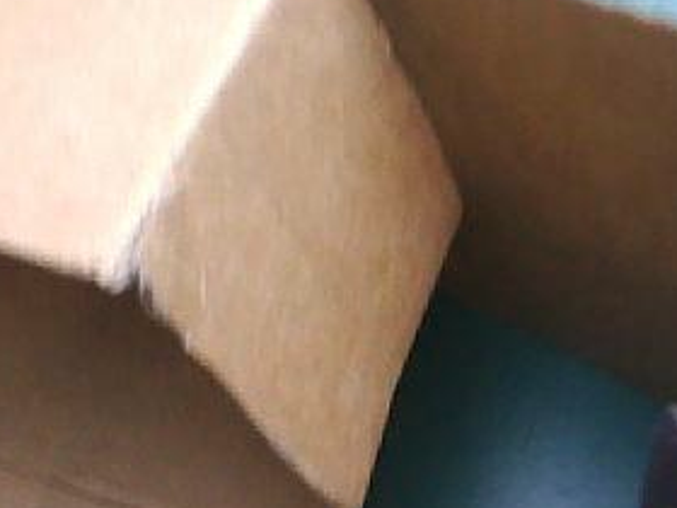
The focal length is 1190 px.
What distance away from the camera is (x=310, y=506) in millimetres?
375

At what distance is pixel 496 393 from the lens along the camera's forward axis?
383 mm

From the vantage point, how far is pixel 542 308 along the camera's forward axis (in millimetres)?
367

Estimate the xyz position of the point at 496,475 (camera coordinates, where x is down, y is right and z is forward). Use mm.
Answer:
(67, 48, 371)

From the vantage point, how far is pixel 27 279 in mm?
429

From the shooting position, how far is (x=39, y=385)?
16.06 inches

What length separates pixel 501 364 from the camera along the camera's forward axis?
387 millimetres

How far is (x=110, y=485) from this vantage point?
388mm

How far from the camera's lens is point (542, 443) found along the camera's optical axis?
0.374 metres

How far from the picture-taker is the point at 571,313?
0.358 meters
